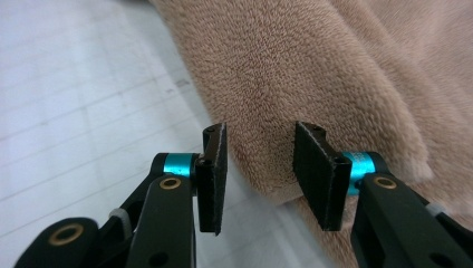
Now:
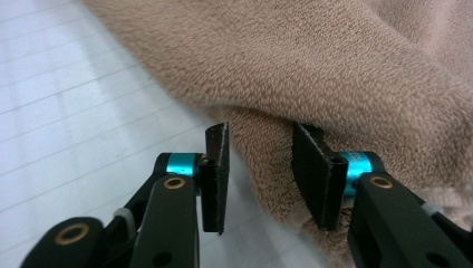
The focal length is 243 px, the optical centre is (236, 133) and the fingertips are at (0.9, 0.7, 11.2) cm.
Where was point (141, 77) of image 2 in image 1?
[160, 90]
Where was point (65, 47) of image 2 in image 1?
[89, 63]
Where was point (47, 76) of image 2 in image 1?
[71, 91]
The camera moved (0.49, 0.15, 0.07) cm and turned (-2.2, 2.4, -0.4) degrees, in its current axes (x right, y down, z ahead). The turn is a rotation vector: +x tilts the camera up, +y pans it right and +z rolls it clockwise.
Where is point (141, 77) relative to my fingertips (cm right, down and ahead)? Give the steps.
In image 1: (160, 90)
Lens distortion: small
Corrected for the turn = (160, 90) rotated by (2.2, -2.4, 0.4) degrees = (148, 79)
Shift in x = 148 - 141 = 7 px, too small to triangulate
Depth: about 15.3 cm
Right of the camera = (x - centre x) * depth / focal length = (141 - 236) * 15.3 / 243 = -6.0 cm
Down from the camera = (y - centre y) * depth / focal length = (77 - 133) * 15.3 / 243 = -3.5 cm
From the fingertips = (right, down, depth) - fingertips = (-6.0, -3.5, 15.3) - (0.9, 0.7, 11.2) = (-6.9, -4.2, 4.1) cm
Between the fingers? no
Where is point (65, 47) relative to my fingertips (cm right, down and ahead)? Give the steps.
In image 1: (89, 63)
Lens distortion: small
Corrected for the turn = (89, 63) rotated by (2.2, -2.4, 0.4) degrees = (73, 50)
Shift in x = 73 - 65 = 8 px, too small to triangulate
Depth: about 16.2 cm
Right of the camera = (x - centre x) * depth / focal length = (65 - 236) * 16.2 / 243 = -11.4 cm
Down from the camera = (y - centre y) * depth / focal length = (47 - 133) * 16.2 / 243 = -5.7 cm
From the fingertips = (right, down, depth) - fingertips = (-11.4, -5.7, 16.2) - (0.9, 0.7, 11.2) = (-12.3, -6.4, 5.0) cm
Between the fingers? no
